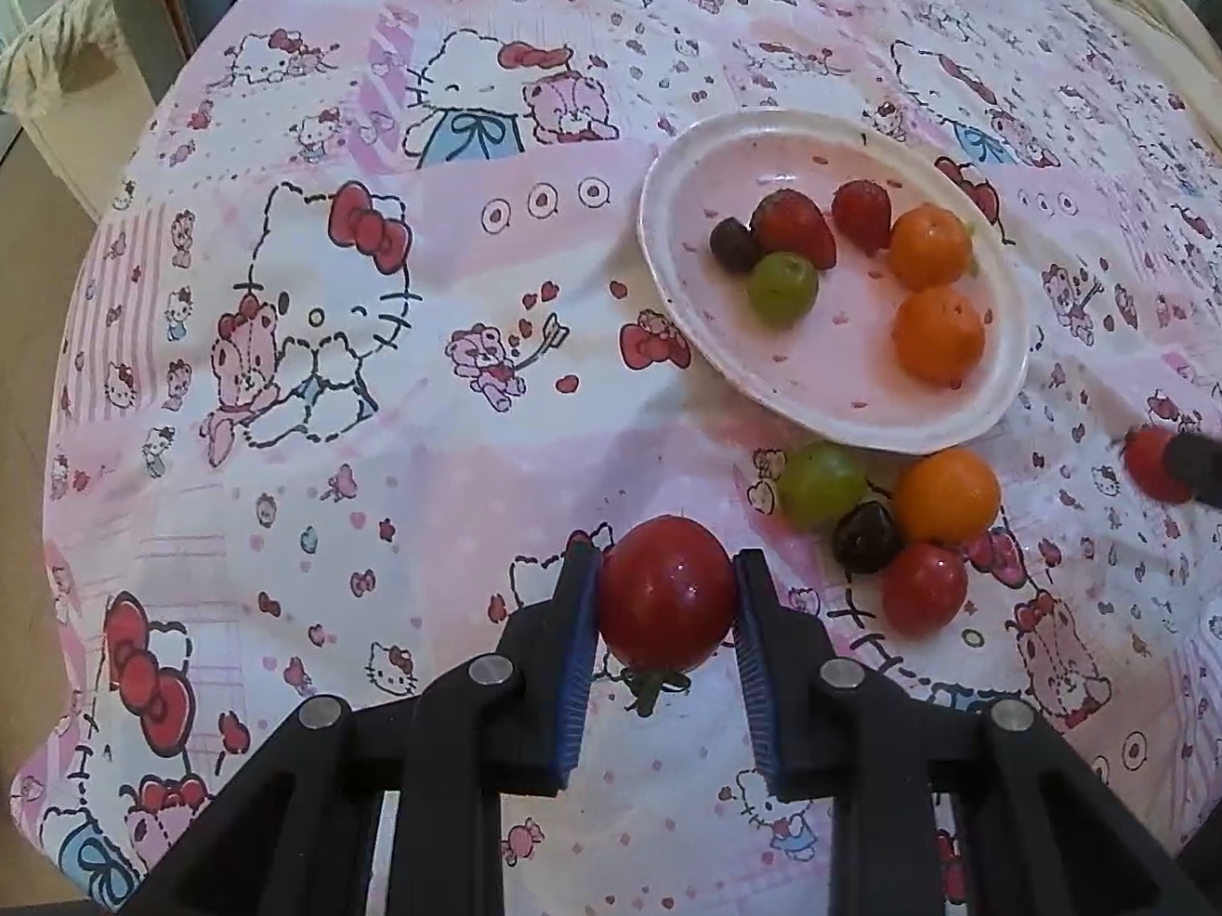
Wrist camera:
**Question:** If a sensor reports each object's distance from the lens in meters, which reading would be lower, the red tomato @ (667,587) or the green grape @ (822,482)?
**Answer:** The red tomato.

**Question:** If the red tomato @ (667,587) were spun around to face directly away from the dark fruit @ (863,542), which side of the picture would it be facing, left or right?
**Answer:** Left.

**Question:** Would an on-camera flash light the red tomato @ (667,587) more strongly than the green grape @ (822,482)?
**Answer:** Yes.

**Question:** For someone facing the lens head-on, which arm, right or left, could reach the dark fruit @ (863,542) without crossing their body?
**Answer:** Left.

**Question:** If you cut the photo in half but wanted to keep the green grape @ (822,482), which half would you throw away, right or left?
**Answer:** Left.

